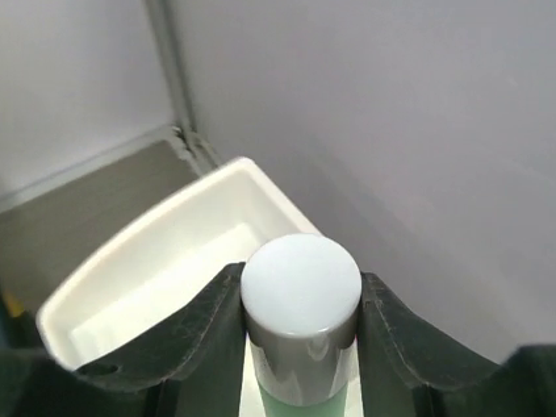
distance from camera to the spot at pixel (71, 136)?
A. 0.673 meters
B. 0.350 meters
A

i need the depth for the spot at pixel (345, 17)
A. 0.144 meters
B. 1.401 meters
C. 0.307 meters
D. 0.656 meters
C

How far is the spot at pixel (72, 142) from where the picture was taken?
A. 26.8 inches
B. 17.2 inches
A

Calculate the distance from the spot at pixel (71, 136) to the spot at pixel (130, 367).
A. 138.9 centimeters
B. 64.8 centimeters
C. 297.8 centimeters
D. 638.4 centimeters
B

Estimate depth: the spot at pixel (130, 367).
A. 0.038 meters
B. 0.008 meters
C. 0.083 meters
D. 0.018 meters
C

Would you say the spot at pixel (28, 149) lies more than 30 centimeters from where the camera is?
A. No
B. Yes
B

